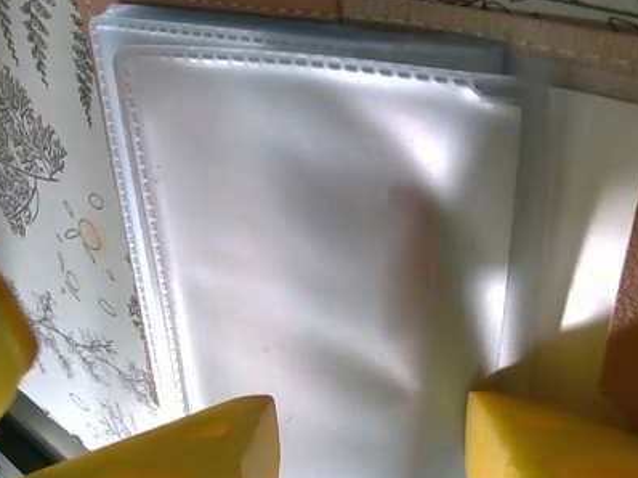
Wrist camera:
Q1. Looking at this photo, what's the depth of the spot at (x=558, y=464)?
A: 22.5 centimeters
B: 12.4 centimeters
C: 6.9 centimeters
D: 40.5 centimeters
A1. C

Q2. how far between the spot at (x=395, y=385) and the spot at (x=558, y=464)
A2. 3.1 centimeters

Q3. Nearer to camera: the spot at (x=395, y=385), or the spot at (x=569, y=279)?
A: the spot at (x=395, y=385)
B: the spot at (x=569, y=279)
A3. B

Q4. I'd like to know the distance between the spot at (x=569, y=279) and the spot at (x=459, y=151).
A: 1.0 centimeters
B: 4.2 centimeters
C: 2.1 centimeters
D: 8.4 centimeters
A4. C

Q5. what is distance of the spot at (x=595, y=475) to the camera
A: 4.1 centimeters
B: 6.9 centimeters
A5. B

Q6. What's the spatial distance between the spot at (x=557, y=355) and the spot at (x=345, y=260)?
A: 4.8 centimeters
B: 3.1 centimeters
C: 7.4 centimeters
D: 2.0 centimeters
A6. B

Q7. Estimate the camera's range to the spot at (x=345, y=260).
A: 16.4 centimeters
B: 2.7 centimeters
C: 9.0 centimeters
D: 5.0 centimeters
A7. C

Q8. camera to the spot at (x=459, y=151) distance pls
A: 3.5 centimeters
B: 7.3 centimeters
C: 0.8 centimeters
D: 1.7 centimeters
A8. B

